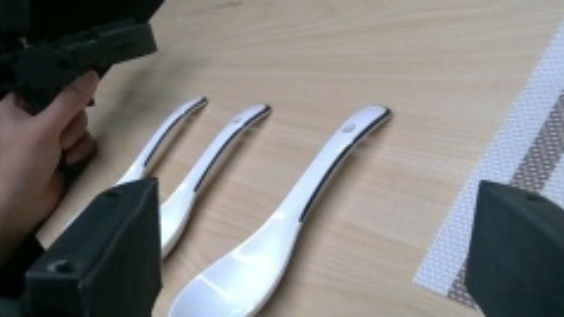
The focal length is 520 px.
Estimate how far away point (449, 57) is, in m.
0.234
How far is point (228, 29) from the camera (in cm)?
42.8
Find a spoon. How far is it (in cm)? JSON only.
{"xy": [226, 296], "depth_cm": 21.3}
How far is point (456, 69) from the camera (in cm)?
22.7
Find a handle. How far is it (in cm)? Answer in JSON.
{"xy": [370, 117], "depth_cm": 23.3}
